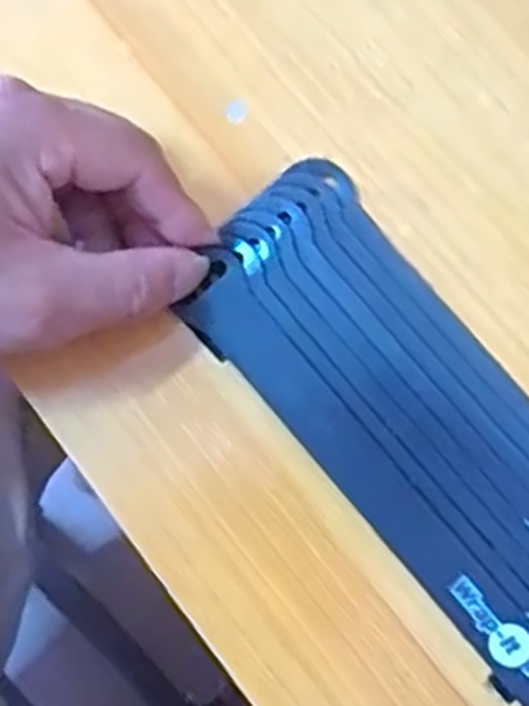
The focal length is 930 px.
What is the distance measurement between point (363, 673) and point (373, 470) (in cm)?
6.0

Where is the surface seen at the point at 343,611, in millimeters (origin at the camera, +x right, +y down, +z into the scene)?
(25, 78, 295)

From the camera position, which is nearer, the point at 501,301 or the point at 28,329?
the point at 28,329

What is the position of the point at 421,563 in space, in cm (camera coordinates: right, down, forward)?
(4.9, 6.5, 29.8)

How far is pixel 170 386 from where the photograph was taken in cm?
30.8

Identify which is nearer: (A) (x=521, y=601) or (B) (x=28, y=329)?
(B) (x=28, y=329)

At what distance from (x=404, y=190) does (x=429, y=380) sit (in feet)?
0.21

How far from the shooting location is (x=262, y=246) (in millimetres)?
305

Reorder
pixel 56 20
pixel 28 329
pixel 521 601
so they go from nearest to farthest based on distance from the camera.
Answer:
pixel 28 329
pixel 521 601
pixel 56 20

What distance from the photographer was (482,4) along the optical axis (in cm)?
31.9

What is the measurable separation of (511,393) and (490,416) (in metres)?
0.01

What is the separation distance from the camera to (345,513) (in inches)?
11.80

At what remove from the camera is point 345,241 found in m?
0.31

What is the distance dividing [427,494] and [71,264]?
0.433 ft

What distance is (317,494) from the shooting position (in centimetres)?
30.0

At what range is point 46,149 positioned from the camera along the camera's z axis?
24.8 centimetres

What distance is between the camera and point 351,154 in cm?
31.3

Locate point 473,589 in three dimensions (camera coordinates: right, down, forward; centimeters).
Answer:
(6.5, 7.2, 29.4)

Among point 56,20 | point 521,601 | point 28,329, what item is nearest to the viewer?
point 28,329

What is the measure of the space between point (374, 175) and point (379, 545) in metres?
0.12

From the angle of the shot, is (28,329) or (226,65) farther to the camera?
(226,65)

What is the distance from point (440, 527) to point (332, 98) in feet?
0.48

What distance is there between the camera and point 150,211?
28.0 centimetres
